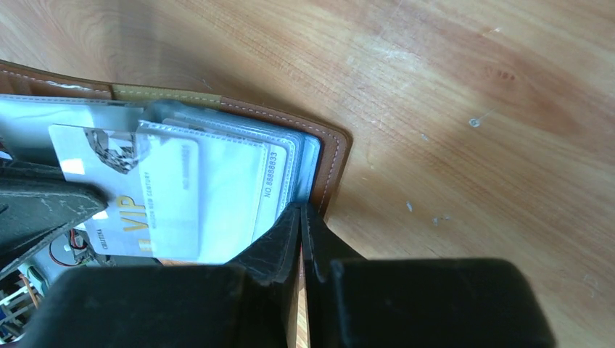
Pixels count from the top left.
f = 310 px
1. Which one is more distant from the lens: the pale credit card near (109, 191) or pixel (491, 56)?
The pale credit card near (109, 191)
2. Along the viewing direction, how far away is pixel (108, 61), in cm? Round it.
Approximately 21 cm
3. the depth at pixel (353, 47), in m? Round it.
Approximately 0.11 m
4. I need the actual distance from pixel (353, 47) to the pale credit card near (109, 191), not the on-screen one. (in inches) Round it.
Approximately 5 in
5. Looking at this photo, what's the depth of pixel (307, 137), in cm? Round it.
Approximately 13 cm
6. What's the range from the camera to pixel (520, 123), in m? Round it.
Approximately 0.09 m
